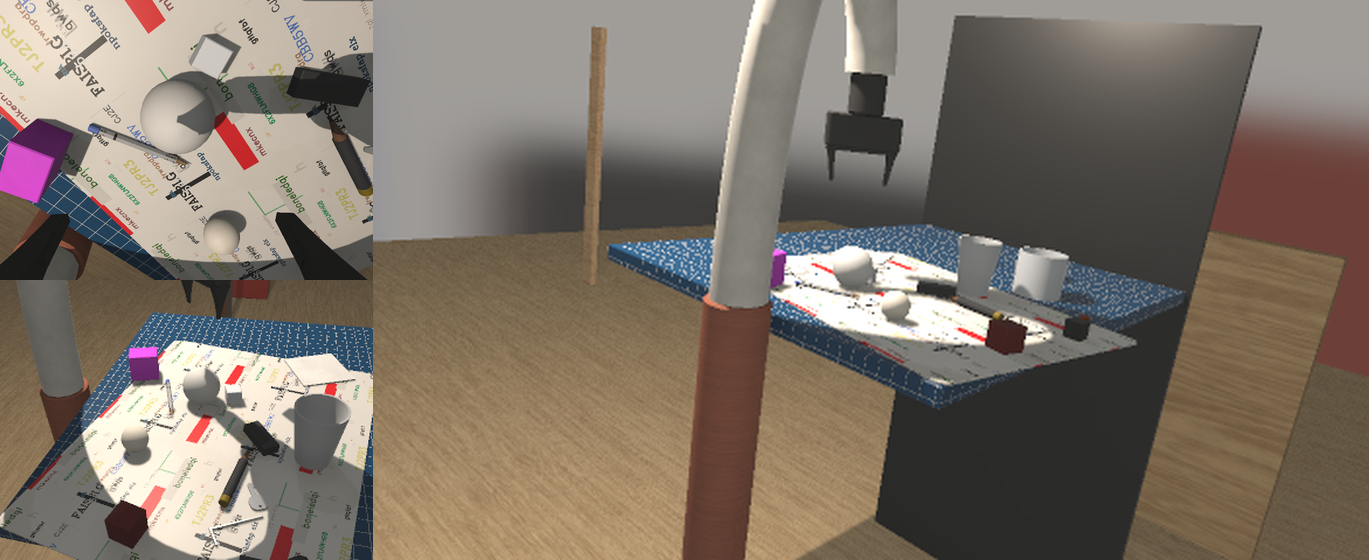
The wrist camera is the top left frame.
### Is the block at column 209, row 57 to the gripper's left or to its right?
Easy: right.

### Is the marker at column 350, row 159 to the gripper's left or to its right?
Easy: right.

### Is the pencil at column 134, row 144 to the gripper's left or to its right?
Easy: left.

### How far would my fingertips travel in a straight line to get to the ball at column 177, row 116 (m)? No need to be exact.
0.10 m away.

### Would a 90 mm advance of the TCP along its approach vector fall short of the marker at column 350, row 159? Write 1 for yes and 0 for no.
1

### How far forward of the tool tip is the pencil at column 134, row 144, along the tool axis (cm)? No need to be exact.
Around 16 cm to go.

